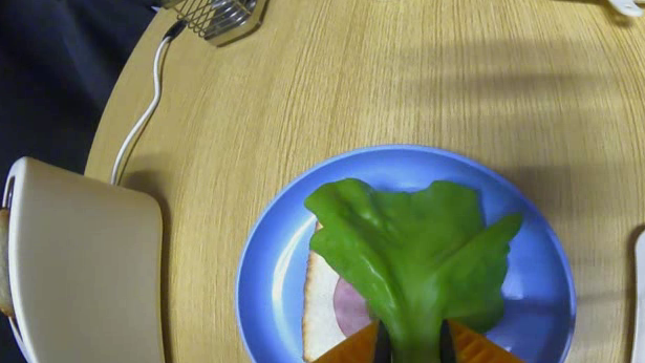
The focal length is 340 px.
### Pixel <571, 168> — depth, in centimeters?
17.3 centimeters from the camera.

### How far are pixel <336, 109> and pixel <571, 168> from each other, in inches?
The distance is about 7.2 inches.

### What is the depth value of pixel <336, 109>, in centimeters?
About 27.4 centimeters.

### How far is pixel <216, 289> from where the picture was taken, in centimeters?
It's roughly 28.1 centimeters from the lens.

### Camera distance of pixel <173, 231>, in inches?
Somewhere near 13.0 inches.

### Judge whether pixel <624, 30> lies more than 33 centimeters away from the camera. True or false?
False.

